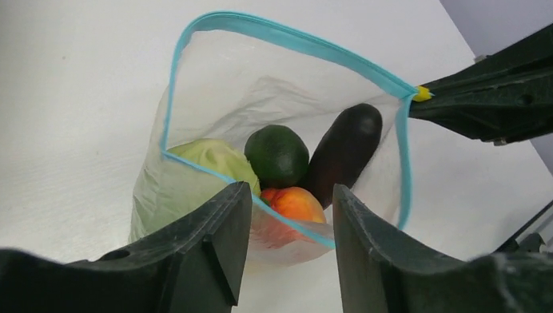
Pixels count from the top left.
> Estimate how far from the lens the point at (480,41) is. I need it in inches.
28.4 inches or so.
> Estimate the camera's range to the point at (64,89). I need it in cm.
40.3 centimeters or so.
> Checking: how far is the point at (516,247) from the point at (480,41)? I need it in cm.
~44.4 centimeters
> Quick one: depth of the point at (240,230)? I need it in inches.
It's about 4.8 inches away.
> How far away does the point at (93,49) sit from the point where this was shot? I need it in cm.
I'd estimate 43.2 centimeters.
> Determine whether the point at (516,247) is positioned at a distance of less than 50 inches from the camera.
Yes.
